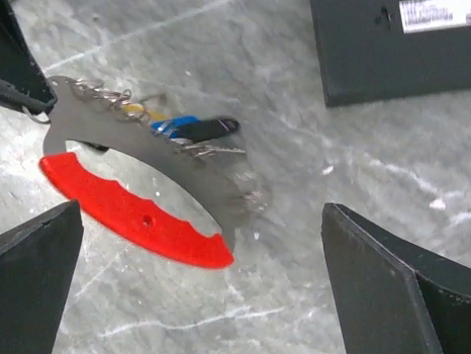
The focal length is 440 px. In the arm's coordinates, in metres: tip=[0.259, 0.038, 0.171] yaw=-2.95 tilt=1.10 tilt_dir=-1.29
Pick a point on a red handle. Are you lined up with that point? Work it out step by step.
Red handle: at (125, 212)
Spot straight below the gripper: (252, 238)
Error right in the picture ≈ -0.052 m
Error up in the picture ≈ 0.008 m
Picture right, in the arm's axes = (cos(yaw), sin(yaw)) = (cos(-2.95), sin(-2.95)) = (-0.982, -0.190)
Picture up, in the arm's axes = (-sin(yaw), cos(yaw)) = (0.190, -0.982)
Move = error right × picture right + error up × picture up = -0.052 × (-0.982, -0.190) + 0.008 × (0.190, -0.982) = (0.053, 0.002) m
New position = tip + move = (0.259, 0.038) + (0.053, 0.002) = (0.312, 0.040) m
Distance to move = √(0.053² + 0.002²) = 0.053 m
Lined up (within 0.02 m)? 0.053 ≥ 0.02, so no
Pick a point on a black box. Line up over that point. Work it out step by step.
Black box: at (444, 18)
Spot straight below the gripper: (252, 238)
Error right in the picture ≈ 0.132 m
Error up in the picture ≈ 0.141 m
Picture right, in the arm's axes = (cos(yaw), sin(yaw)) = (cos(-2.95), sin(-2.95)) = (-0.982, -0.190)
Picture up, in the arm's axes = (-sin(yaw), cos(yaw)) = (0.190, -0.982)
Move = error right × picture right + error up × picture up = 0.132 × (-0.982, -0.190) + 0.141 × (0.190, -0.982) = (-0.103, -0.164) m
New position = tip + move = (0.259, 0.038) + (-0.103, -0.164) = (0.156, -0.126) m
Distance to move = √((-0.103)² + (-0.164)²) = 0.194 m
Already lined up (within 0.02 m)? 0.194 ≥ 0.02, so no
